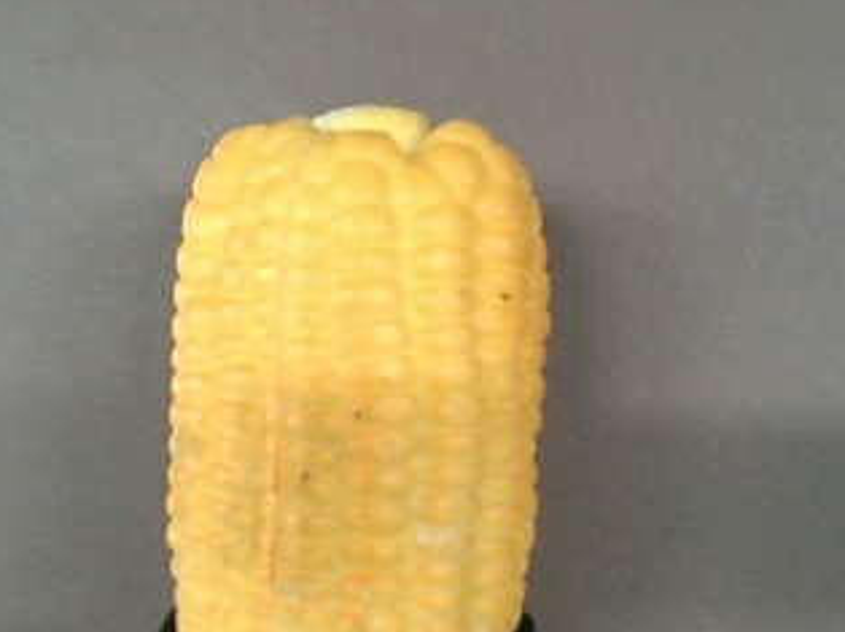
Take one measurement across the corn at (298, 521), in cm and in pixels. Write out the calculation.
Real size ≈ 4.5 cm
Edges: (170, 517), (530, 530)
Size in the image = √((530 - 170)² + (530 - 517)²) = 360 px
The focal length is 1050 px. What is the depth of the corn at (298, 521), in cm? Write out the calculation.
Depth = focal length × real size / size in the image = 1050 × 4.5 / 360 = 13.1 cm
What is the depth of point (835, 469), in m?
0.173
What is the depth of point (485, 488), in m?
0.127
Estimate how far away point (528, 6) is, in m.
0.176
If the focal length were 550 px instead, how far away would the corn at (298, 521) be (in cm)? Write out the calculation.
Depth = focal length × real size / size in the image = 550 × 4.5 / 360 = 6.9 cm
